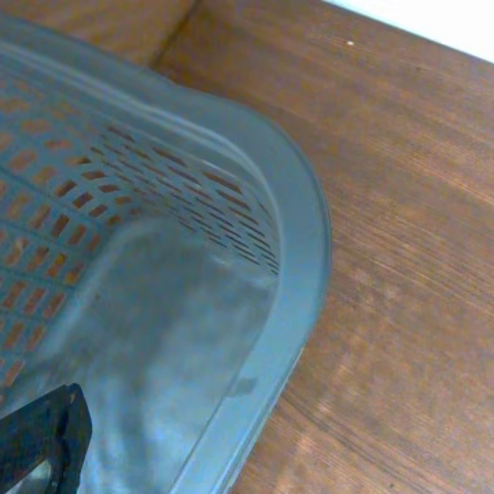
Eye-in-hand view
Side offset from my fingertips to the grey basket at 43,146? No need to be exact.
left: 20 centimeters
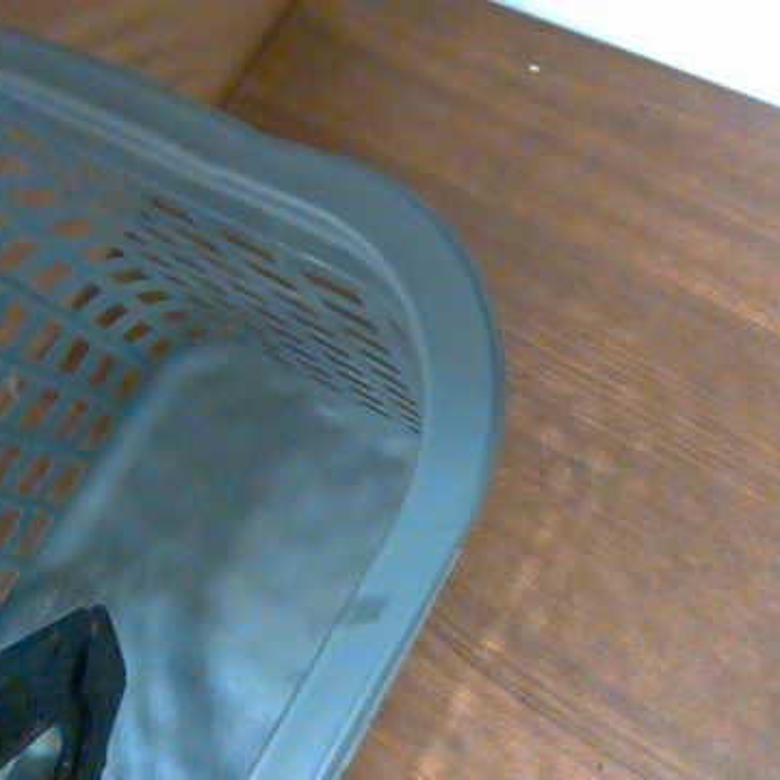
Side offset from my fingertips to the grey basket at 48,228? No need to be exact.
left: 20 centimeters
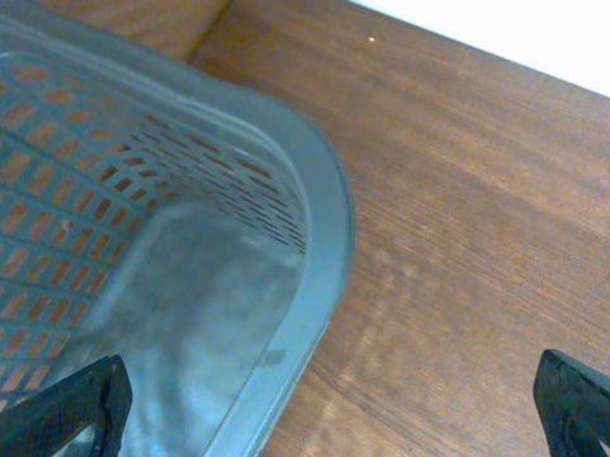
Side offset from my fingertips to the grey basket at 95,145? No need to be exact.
left: 21 centimeters
